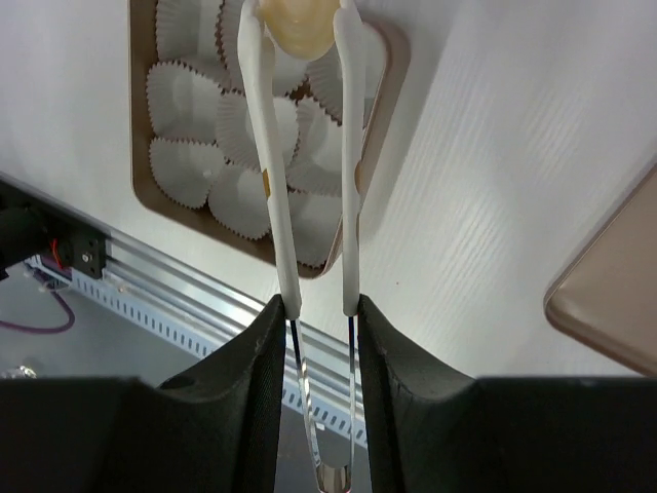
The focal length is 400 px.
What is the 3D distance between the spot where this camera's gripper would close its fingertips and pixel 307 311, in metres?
0.260

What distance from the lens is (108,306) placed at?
1.714 feet

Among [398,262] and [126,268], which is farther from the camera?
[126,268]

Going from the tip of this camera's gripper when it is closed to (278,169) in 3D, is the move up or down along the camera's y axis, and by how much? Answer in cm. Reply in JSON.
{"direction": "up", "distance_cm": 4.4}

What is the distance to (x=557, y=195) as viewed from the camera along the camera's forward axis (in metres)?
0.275

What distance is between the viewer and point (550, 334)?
32.1 centimetres

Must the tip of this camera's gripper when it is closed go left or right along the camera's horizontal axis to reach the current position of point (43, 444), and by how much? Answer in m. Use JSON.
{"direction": "left", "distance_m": 0.020}

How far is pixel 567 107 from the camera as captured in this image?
0.250m

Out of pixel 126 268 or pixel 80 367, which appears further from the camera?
pixel 80 367

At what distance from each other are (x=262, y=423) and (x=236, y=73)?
271 millimetres

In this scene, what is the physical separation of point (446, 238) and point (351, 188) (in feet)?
0.707

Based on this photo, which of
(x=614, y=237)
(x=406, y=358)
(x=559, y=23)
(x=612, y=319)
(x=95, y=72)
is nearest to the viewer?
(x=406, y=358)

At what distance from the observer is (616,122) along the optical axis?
24.5 cm

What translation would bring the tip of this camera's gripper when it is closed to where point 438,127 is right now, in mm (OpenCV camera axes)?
(81, -106, 134)

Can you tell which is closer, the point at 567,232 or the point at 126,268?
the point at 567,232

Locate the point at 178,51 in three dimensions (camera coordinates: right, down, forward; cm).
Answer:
(-11.4, -15.0, 30.5)

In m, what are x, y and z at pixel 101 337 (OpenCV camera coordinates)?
(-0.320, 0.127, 0.562)

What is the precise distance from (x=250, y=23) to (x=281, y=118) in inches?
7.09

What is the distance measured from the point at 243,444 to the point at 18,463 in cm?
3.5

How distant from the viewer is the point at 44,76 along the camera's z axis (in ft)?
1.286

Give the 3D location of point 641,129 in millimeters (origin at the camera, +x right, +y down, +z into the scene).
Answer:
(191, -72, 242)

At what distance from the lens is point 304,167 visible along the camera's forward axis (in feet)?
0.993

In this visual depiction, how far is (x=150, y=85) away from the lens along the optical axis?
1.013ft

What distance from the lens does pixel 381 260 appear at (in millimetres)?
348

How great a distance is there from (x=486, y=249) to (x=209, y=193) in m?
0.233

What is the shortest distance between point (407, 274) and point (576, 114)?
0.168 meters

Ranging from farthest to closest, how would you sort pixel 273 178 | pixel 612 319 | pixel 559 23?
pixel 612 319 → pixel 559 23 → pixel 273 178
